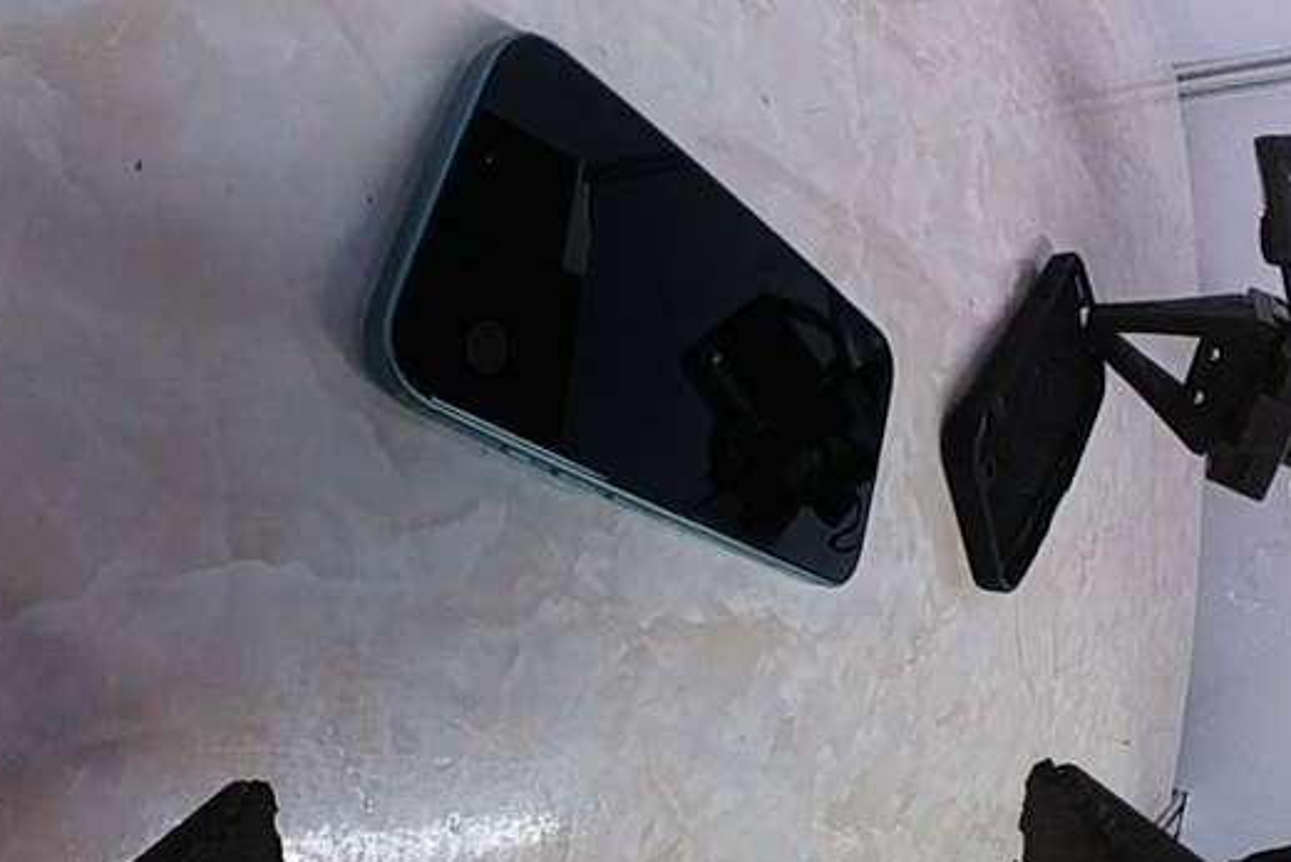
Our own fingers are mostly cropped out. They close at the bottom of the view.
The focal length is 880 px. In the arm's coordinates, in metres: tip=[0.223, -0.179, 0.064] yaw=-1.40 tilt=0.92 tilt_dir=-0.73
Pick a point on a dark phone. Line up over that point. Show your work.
Dark phone: pixel (584, 304)
Going straight down, the gripper lands at: (394, 726)
Error right in the picture ≈ 0.035 m
Error up in the picture ≈ 0.072 m
Picture right, in the arm's axes = (cos(yaw), sin(yaw)) = (cos(-1.40), sin(-1.40)) = (0.170, -0.985)
Picture up, in the arm's axes = (-sin(yaw), cos(yaw)) = (0.985, 0.170)
Move = error right * picture right + error up * picture up = 0.035 * (0.170, -0.985) + 0.072 * (0.985, 0.170) = (0.077, -0.022) m
Target = tip + move = (0.223, -0.179) + (0.077, -0.022) = (0.300, -0.201) m
Length of the move = sqrt(0.077^2 + (-0.022)^2) = 0.080 m
Lined up before the move (within 0.02 m)? 0.080 >= 0.02, so no
